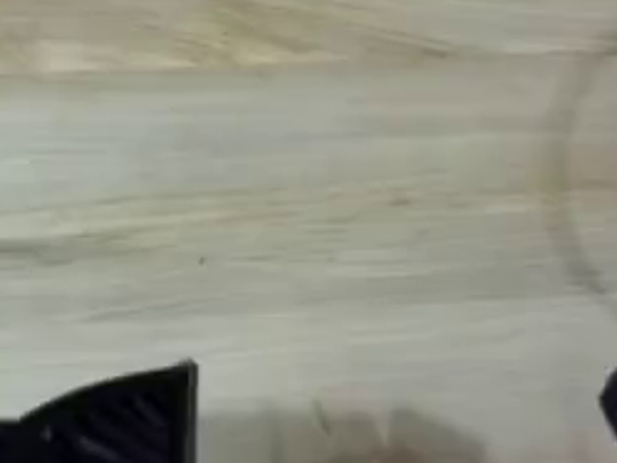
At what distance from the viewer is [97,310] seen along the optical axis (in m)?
0.455

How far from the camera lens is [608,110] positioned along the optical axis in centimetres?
52.7

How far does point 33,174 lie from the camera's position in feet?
1.558

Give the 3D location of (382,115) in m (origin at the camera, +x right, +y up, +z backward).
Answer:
(0.039, 0.062, -0.510)

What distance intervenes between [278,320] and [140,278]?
0.075 meters

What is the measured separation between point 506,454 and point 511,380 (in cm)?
3.8

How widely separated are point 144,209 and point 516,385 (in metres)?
0.213

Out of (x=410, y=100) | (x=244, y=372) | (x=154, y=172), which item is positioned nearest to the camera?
(x=244, y=372)

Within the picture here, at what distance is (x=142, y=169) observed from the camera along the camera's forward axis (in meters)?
0.483

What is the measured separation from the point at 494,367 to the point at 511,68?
17.0 centimetres

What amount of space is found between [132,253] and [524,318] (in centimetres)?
20.6

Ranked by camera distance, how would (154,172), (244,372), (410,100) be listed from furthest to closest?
(410,100), (154,172), (244,372)

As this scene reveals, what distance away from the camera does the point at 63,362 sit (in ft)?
1.458

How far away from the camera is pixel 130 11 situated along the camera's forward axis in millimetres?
512

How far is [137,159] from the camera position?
48.5 centimetres

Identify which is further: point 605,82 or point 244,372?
point 605,82

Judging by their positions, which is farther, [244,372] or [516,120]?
[516,120]

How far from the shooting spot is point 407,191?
49.7cm

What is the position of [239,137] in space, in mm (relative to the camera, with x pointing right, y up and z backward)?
(-38, 51, -496)

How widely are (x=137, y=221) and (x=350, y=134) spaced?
0.411ft

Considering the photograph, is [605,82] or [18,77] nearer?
[18,77]

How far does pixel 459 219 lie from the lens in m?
0.495

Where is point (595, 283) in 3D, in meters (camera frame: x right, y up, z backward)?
(0.149, -0.028, -0.493)
